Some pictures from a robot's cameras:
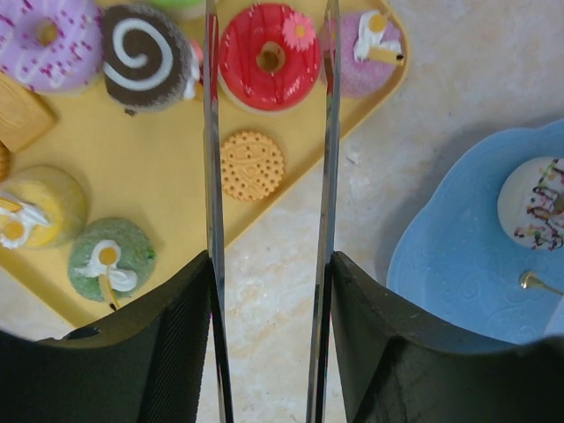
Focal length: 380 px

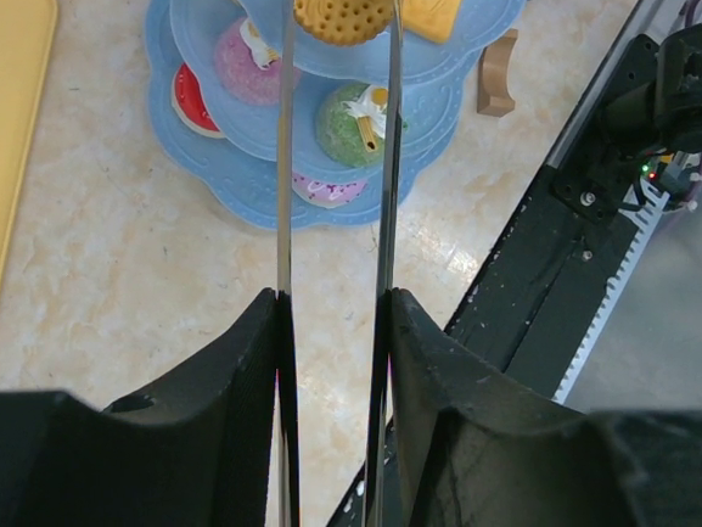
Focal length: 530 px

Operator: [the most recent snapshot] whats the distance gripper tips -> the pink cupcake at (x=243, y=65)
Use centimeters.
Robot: 21.5 cm
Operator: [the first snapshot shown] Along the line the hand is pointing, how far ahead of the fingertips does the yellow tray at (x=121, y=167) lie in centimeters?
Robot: 10.8 cm
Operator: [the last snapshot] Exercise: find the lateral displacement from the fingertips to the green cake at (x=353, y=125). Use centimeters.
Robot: Right: 1.0 cm
